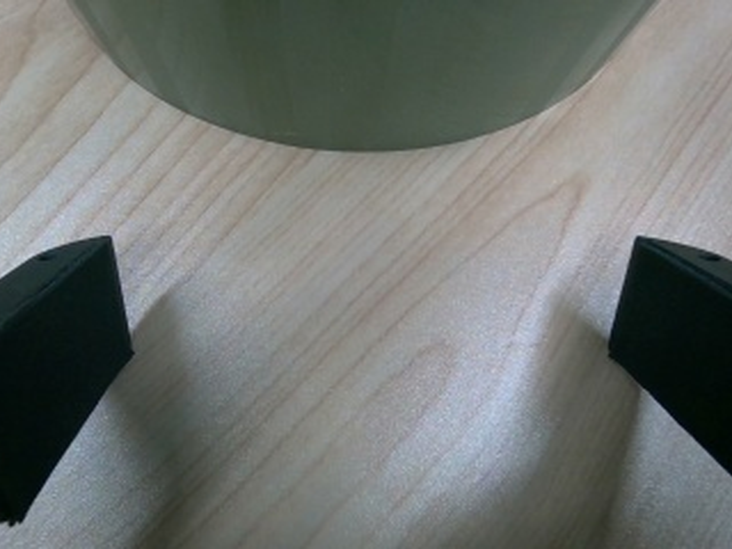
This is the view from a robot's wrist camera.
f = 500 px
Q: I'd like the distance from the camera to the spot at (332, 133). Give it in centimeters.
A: 10.7 cm or so.
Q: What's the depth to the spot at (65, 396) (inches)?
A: Around 2.7 in.
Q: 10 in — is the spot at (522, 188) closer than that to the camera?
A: yes
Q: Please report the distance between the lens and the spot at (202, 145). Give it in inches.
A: Around 4.4 in.
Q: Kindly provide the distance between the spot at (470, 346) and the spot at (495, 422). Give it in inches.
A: About 0.6 in, straight-line.
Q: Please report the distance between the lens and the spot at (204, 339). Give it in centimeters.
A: It's roughly 9.6 cm from the lens.
